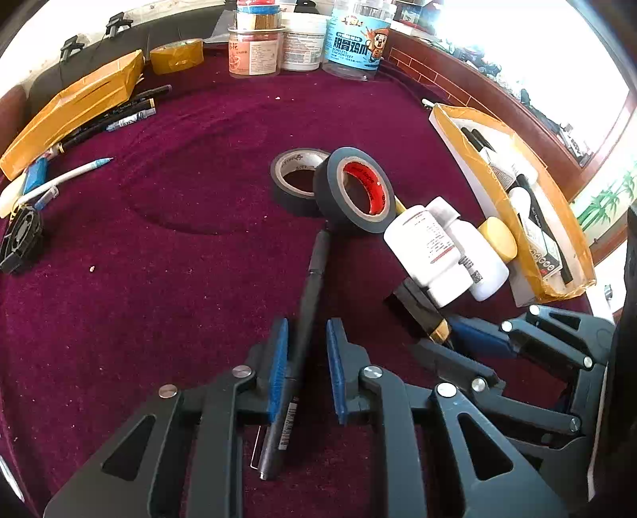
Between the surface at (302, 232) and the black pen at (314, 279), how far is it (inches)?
1.5 inches
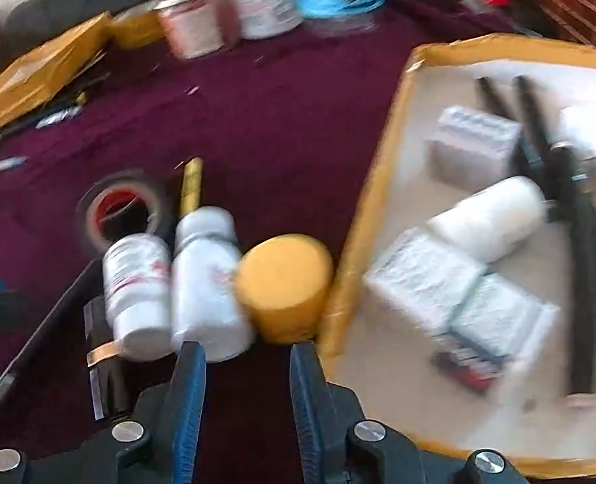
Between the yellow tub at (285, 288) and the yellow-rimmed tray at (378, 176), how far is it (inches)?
2.9 inches
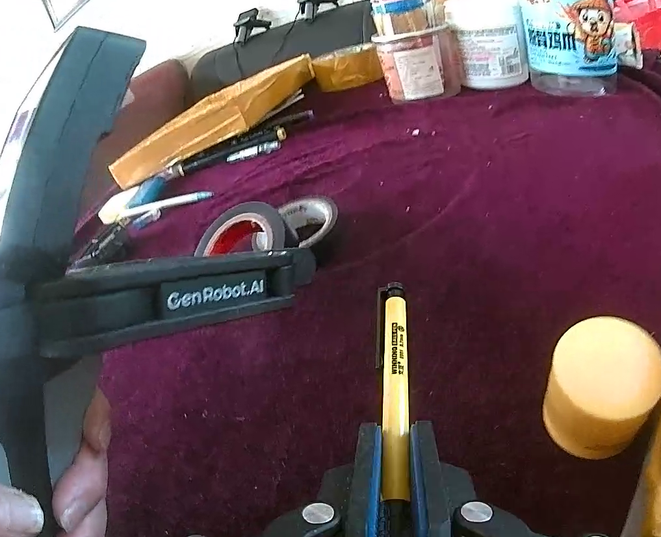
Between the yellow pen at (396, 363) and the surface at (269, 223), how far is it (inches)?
4.1 inches
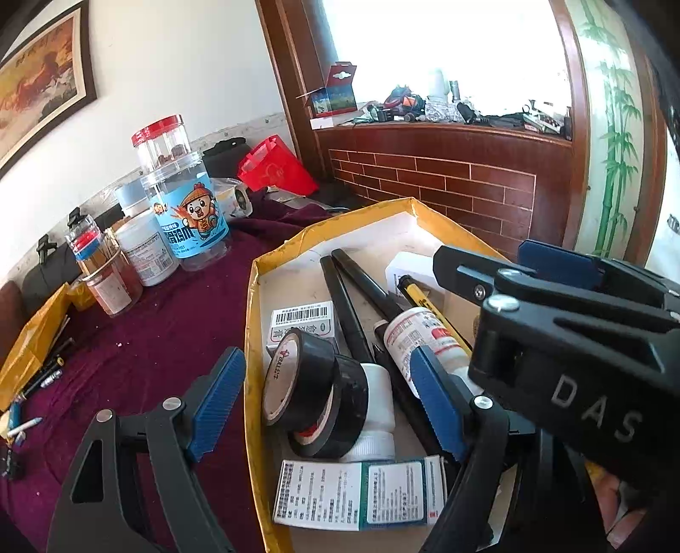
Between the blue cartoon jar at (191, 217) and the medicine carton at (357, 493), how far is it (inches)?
14.1 inches
